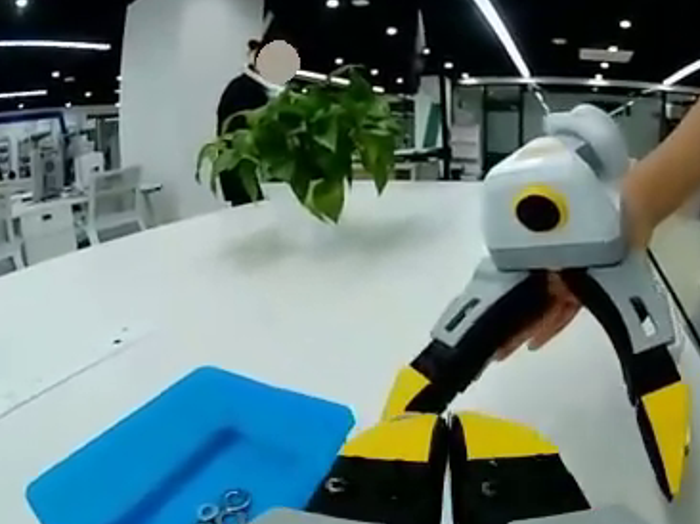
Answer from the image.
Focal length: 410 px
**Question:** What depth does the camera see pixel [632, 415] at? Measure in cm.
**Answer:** 22.8

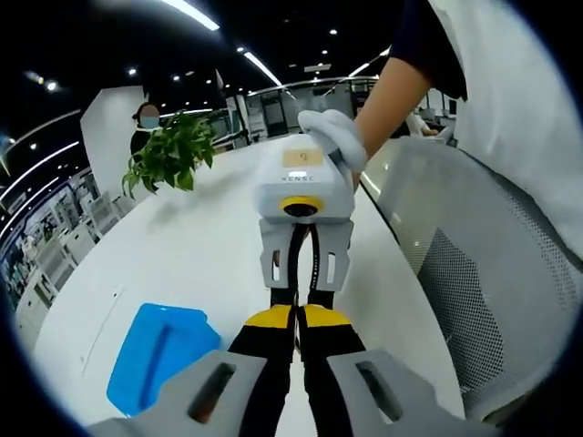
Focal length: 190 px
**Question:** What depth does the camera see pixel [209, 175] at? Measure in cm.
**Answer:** 98.9

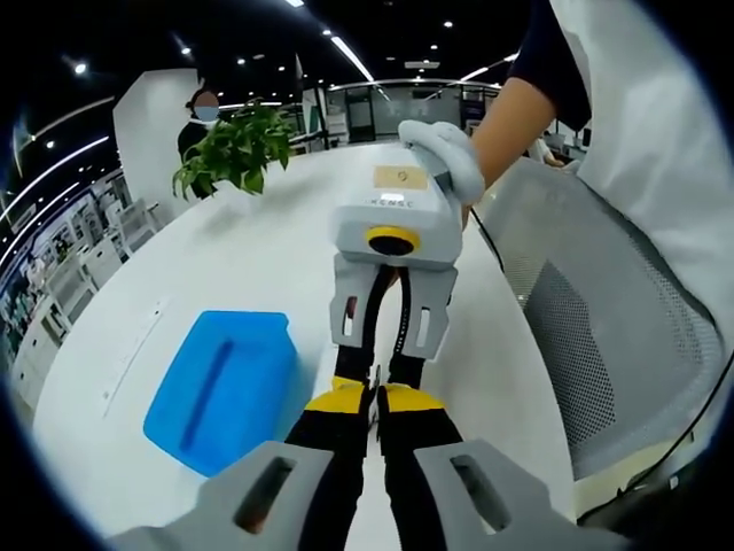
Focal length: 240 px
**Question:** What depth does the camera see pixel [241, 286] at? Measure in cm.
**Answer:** 35.7

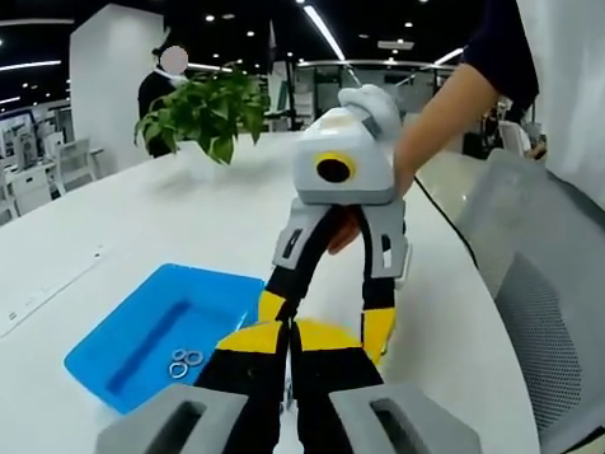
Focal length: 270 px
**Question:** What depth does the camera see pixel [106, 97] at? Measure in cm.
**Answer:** 222.3

